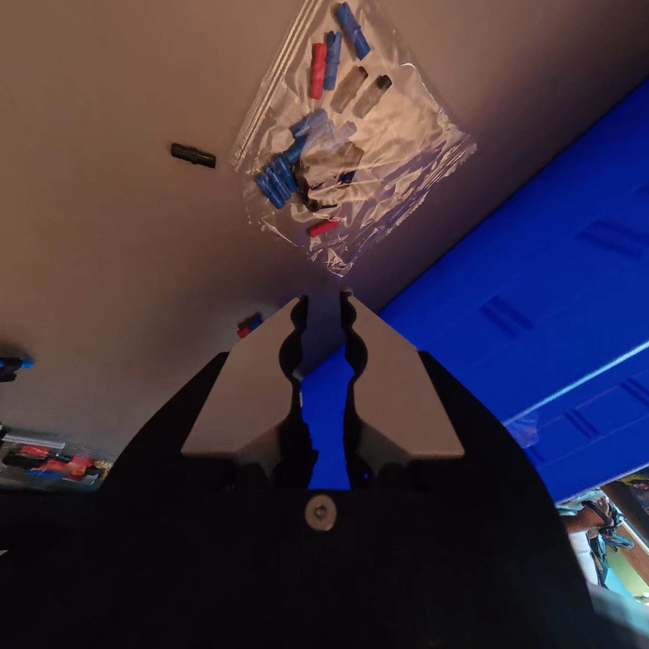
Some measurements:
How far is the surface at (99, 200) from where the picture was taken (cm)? Close to 11.6 cm.
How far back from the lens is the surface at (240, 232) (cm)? Roughly 13.7 cm from the viewpoint.
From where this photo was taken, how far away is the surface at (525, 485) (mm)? The depth is 57 mm.
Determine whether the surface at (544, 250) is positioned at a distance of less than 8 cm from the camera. no
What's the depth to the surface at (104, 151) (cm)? Looks like 10.7 cm.
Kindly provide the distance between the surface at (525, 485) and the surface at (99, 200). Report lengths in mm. The distance is about 174 mm.
